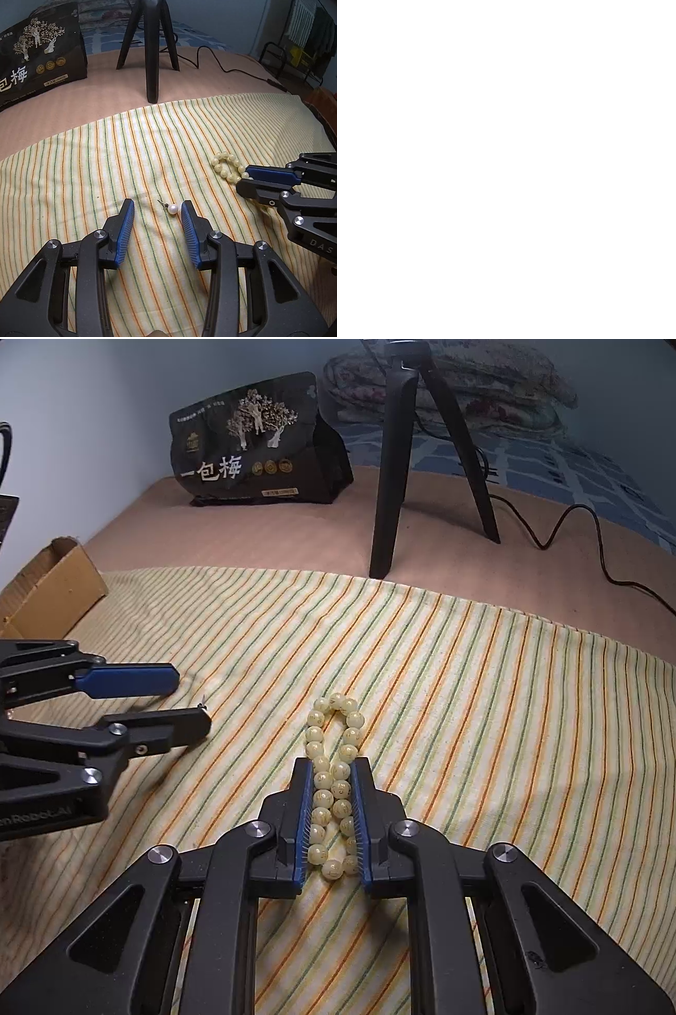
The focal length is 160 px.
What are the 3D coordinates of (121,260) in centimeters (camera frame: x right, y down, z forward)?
(-2.3, 4.8, 7.1)

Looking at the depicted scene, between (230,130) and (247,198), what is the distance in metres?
0.085

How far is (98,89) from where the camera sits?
0.202 m

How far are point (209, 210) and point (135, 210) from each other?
0.059 meters

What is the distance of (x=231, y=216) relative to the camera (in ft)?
0.414

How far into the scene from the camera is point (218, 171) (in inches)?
5.81

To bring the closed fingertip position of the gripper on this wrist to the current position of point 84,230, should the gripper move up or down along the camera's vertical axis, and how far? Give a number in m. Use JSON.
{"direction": "down", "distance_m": 0.018}

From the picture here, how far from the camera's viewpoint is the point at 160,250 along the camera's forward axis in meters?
0.106

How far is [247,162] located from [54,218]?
0.633 ft

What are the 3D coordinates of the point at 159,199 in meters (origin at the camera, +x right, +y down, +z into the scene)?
(-0.007, 0.025, 0.127)

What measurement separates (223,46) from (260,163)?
0.579 m

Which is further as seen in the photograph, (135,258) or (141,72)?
(141,72)

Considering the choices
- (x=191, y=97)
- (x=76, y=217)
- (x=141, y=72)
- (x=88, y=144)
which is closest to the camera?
(x=76, y=217)

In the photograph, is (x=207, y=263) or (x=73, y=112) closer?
(x=207, y=263)

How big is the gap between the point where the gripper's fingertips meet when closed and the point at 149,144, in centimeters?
5.9

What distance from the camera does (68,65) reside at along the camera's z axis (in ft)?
0.592

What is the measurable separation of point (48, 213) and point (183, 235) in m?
0.114

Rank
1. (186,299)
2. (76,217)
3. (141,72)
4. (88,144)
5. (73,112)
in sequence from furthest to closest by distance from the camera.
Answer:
(141,72)
(73,112)
(88,144)
(76,217)
(186,299)

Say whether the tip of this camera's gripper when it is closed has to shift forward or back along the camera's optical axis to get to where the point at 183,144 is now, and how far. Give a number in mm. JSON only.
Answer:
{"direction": "forward", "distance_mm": 27}

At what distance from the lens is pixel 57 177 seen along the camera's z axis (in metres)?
0.122

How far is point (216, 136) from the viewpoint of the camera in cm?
17.0

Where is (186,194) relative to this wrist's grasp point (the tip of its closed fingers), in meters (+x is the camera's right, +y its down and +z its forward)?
(0.025, -0.009, 0.001)

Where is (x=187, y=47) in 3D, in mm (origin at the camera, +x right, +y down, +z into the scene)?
(60, -330, 344)

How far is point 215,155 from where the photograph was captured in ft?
0.513

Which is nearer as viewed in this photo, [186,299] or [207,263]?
[207,263]

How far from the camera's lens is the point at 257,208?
13.1cm

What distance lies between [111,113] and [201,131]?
0.107 meters
